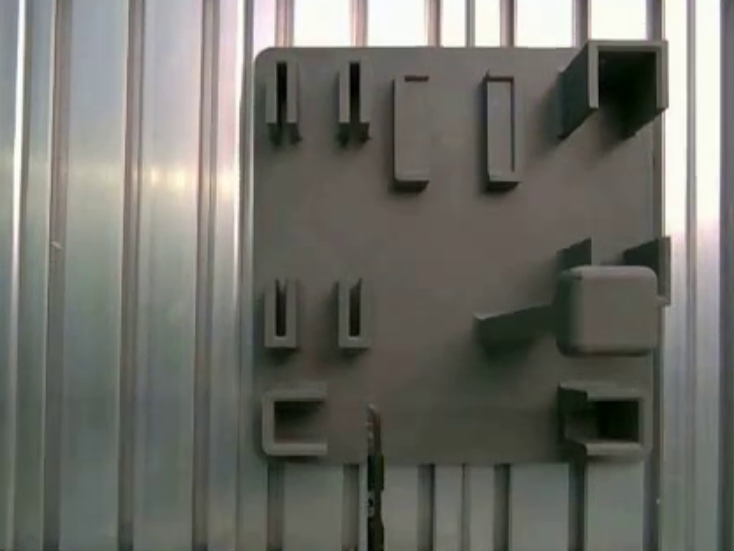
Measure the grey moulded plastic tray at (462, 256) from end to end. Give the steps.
True span ≈ 21.3 cm
Edges: (460, 50), (460, 462)
Apparent span = 462 - 50 = 412 px
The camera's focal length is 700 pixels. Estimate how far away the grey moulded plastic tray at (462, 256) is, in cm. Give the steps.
Depth = focal length * true span / apparent span = 700 * 21.3 / 412 = 36.2 cm
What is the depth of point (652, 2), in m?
0.37
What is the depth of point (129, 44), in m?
0.37
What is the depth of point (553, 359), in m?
0.36
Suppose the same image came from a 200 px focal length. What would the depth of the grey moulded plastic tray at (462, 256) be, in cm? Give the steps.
Depth = focal length * true span / apparent span = 200 * 21.3 / 412 = 10.3 cm
